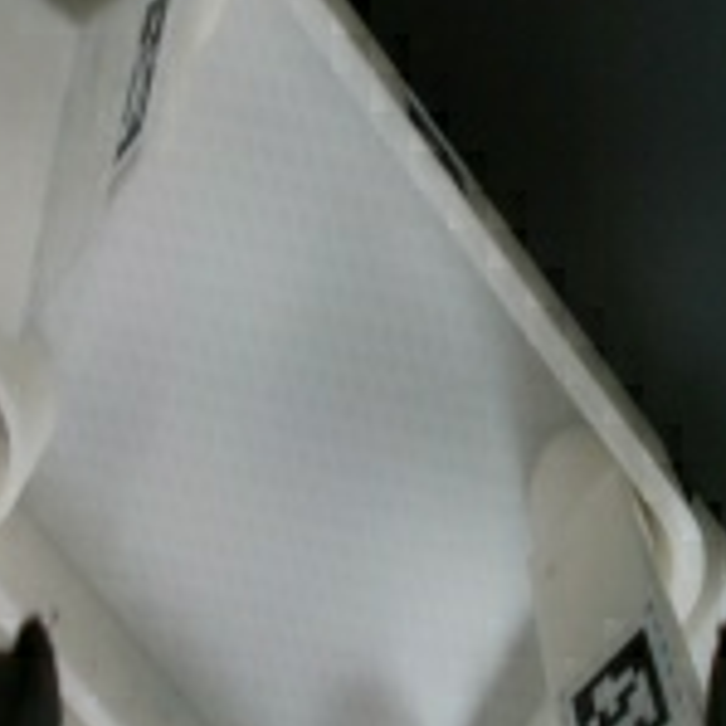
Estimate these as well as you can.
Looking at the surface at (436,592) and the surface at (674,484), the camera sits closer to the surface at (674,484).
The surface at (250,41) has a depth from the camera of 232 millimetres.
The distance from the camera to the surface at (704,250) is 242 millimetres.
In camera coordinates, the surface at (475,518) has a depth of 263 millimetres.
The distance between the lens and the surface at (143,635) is 276 millimetres.
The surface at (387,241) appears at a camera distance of 244 millimetres.
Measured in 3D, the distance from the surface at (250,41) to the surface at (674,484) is 147 millimetres.
